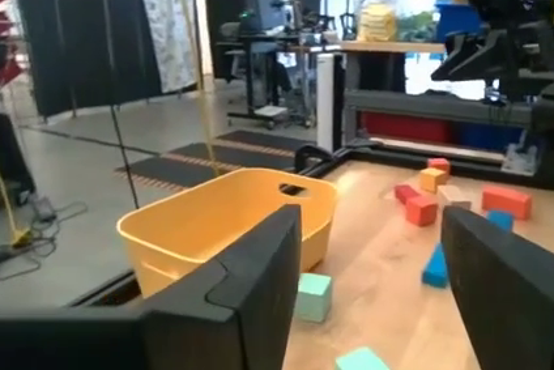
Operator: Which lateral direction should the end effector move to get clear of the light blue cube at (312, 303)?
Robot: right
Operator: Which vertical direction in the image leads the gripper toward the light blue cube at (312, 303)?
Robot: down
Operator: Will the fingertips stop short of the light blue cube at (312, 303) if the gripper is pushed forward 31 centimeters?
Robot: Nope
